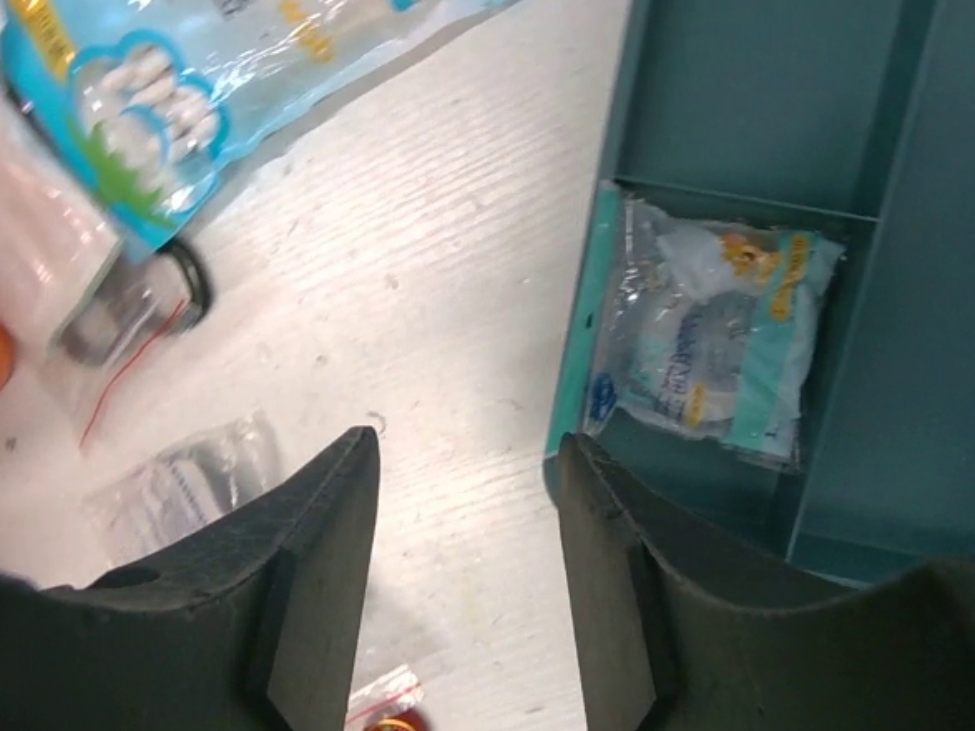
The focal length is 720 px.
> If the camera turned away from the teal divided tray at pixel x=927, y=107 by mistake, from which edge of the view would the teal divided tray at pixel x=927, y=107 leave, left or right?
right
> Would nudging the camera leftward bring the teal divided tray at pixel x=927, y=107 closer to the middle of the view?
no
